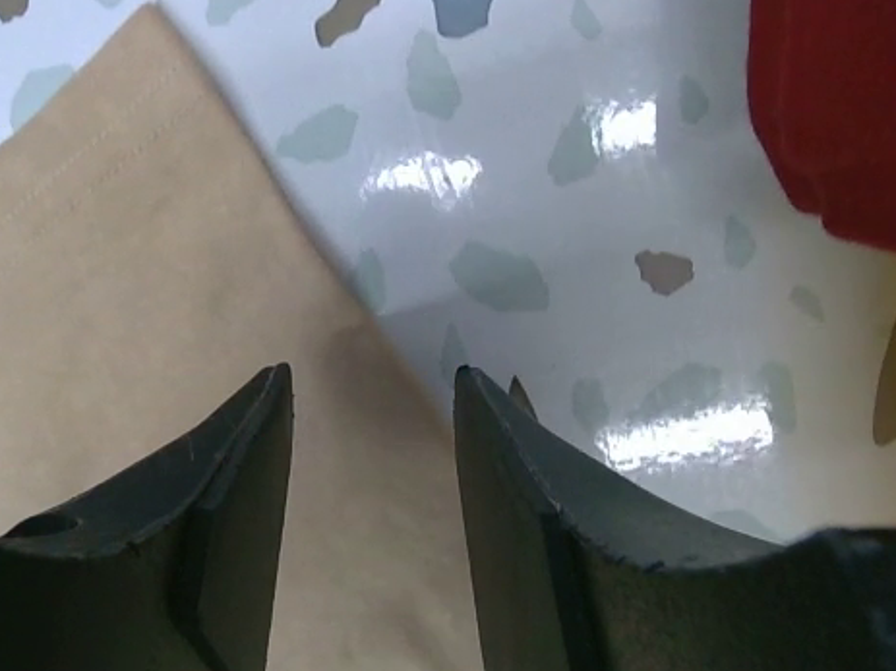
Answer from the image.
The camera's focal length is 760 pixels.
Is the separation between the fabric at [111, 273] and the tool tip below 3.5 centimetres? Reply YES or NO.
NO
